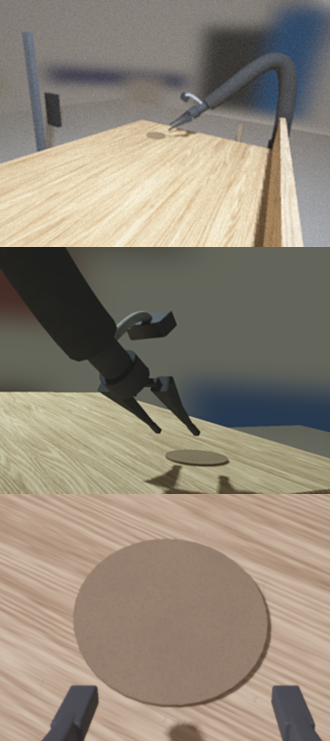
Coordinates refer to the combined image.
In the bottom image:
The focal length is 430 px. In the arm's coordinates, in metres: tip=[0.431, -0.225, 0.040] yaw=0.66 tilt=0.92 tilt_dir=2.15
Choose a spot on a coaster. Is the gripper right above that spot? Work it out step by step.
Coaster: pixel (170, 623)
Spot straight below the gripper: (176, 734)
Error right in the picture ≈ -0.005 m
Error up in the picture ≈ 0.054 m
Picture right, in the arm's axes = (cos(yaw), sin(yaw)) = (cos(0.66), sin(0.66)) = (0.790, 0.613)
Picture up, in the arm's axes = (-sin(yaw), cos(yaw)) = (-0.613, 0.790)
Move = error right * picture right + error up * picture up = -0.005 * (0.790, 0.613) + 0.054 * (-0.613, 0.790) = (-0.037, 0.040) m
Target = tip + move = (0.431, -0.225) + (-0.037, 0.040) = (0.394, -0.185) m
Length of the move = sqrt((-0.037)^2 + 0.040^2) = 0.054 m
Lined up (within 0.02 m)? 0.054 >= 0.02, so no
